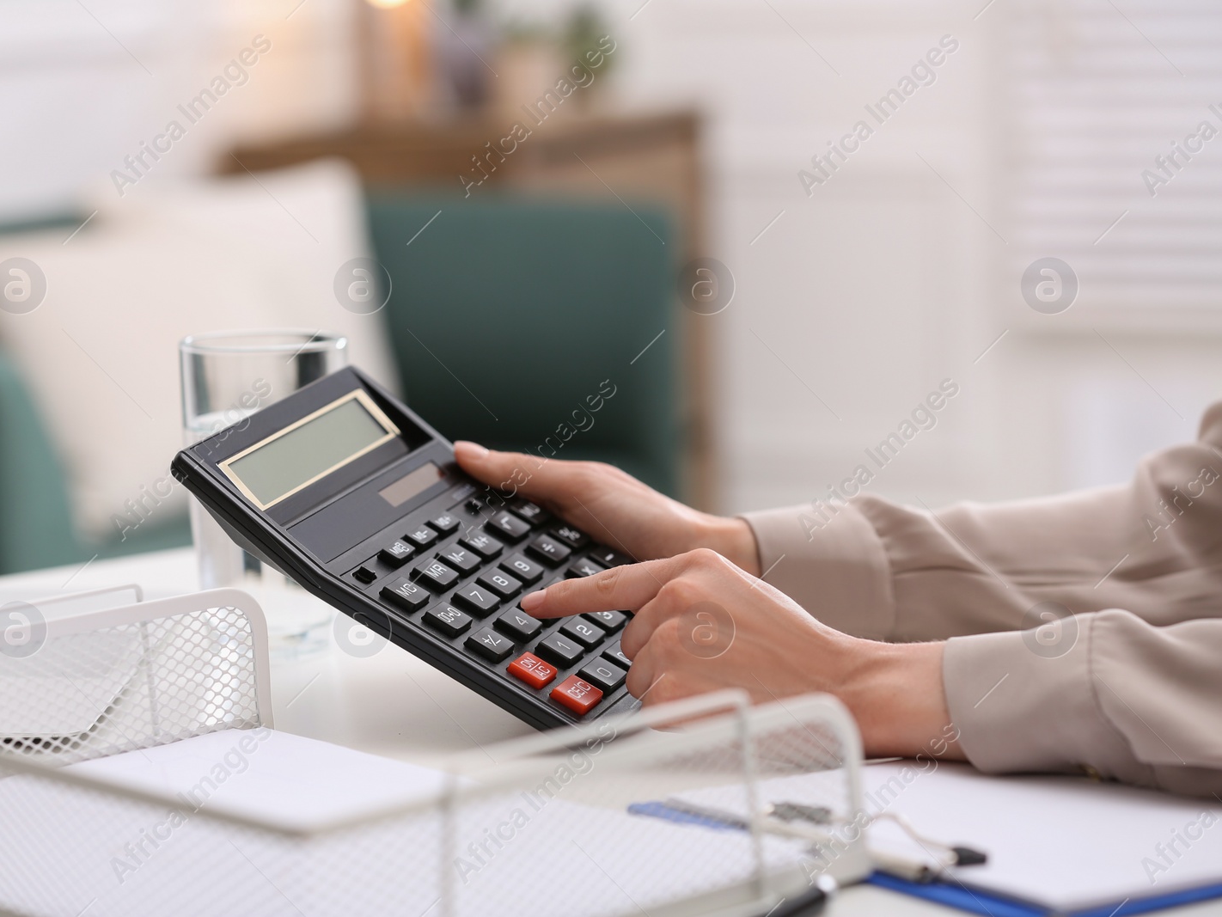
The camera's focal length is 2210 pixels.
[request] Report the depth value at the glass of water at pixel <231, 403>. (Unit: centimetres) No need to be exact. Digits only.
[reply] 110
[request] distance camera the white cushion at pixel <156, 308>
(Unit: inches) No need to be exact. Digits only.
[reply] 87
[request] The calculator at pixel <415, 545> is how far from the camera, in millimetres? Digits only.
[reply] 982
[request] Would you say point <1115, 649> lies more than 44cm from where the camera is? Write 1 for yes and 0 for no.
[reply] 1
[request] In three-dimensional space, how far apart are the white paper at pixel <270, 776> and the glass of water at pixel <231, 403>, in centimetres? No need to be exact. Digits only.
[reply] 30
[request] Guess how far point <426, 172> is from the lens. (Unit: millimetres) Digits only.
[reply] 2877
